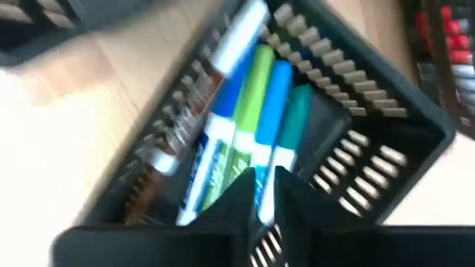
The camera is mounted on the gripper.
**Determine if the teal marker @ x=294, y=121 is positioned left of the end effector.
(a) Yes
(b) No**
(b) No

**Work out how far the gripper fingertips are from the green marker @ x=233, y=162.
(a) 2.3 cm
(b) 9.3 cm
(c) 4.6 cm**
(a) 2.3 cm

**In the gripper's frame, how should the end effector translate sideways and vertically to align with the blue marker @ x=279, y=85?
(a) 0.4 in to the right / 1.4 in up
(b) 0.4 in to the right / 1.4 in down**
(a) 0.4 in to the right / 1.4 in up

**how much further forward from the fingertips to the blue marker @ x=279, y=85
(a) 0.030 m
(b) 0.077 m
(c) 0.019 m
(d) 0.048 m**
(a) 0.030 m

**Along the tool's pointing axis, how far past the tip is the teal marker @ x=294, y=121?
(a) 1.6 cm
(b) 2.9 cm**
(b) 2.9 cm

